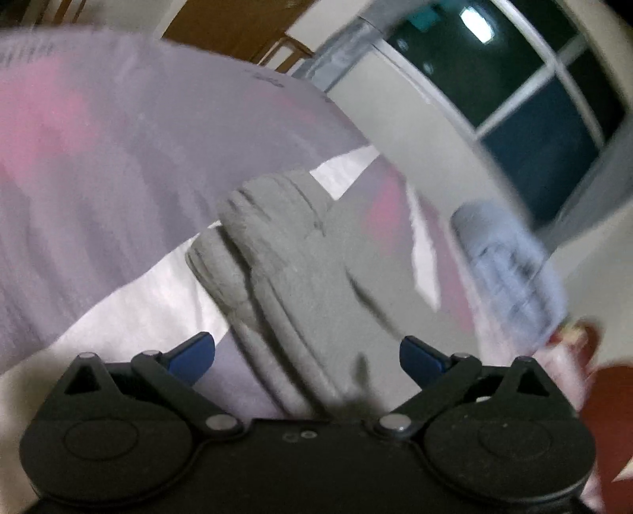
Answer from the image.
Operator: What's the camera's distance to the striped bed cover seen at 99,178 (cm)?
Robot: 12.2
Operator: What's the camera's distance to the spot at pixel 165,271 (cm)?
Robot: 12.9
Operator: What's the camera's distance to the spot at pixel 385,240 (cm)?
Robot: 38.5
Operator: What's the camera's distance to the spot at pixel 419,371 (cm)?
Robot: 12.0
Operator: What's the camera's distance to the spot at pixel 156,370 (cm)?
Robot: 7.8
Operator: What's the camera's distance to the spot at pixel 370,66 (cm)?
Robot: 132.6
